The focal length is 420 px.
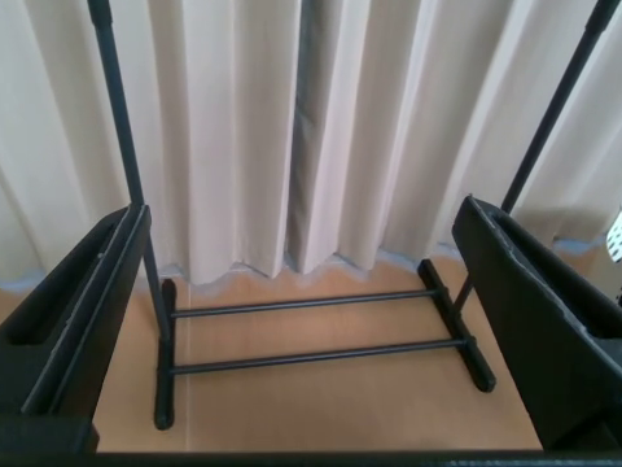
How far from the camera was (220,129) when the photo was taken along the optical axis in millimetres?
918

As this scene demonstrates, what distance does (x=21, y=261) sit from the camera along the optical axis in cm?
107.4

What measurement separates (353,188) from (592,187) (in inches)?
28.40

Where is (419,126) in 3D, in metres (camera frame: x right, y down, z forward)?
(0.261, -0.262, 1.065)

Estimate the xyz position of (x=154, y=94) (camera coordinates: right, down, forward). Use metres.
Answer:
(-0.317, -0.283, 0.831)

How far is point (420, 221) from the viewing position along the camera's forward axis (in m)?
1.23

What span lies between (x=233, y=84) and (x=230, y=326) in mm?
606

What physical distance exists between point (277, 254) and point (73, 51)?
0.67m

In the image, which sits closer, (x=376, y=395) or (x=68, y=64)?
(x=68, y=64)

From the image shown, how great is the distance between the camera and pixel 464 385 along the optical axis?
1.05 meters

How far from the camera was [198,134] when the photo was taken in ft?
2.88

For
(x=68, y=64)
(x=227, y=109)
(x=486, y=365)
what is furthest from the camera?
(x=486, y=365)

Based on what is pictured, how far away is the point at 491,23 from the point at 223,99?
556mm

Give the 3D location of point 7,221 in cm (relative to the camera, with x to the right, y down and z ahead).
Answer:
(-75.3, -3.1, 97.9)

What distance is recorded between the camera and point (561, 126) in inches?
44.85

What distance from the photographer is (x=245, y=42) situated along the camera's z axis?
819 millimetres

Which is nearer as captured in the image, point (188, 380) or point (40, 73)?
point (40, 73)

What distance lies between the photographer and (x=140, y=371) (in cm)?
98.4

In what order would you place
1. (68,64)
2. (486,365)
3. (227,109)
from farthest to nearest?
(486,365) > (227,109) > (68,64)

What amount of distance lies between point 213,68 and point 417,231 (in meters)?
0.73

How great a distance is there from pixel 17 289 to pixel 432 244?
47.27 inches

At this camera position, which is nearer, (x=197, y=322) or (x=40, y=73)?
(x=40, y=73)

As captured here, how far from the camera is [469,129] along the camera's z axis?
1017 millimetres
